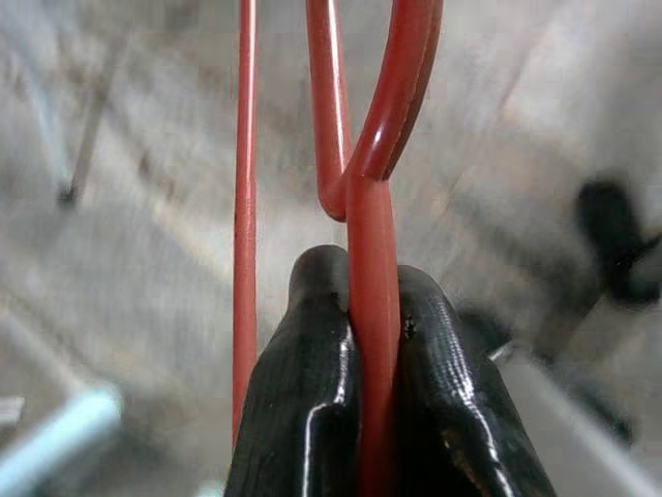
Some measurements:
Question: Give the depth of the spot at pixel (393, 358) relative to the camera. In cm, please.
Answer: Around 6.3 cm.

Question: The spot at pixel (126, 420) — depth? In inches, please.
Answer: 29.0 in, roughly.

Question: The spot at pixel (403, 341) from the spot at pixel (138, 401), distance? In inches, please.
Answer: approx 31.2 in

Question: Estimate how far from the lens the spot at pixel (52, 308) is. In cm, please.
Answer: Roughly 73.7 cm from the viewpoint.

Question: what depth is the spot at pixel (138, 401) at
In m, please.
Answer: The camera is 0.728 m from the spot at pixel (138, 401).

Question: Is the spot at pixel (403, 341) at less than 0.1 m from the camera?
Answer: yes

